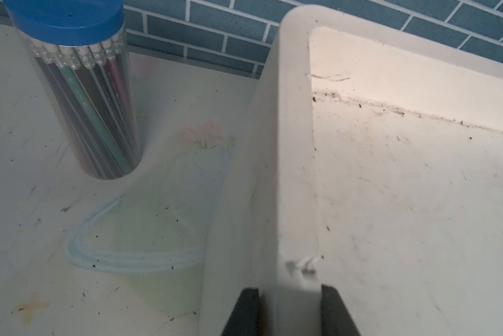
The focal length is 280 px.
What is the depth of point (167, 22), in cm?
43.7
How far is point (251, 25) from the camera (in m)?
0.447
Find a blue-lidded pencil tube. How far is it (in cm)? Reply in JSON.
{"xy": [63, 1], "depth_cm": 19.0}
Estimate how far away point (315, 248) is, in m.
0.089
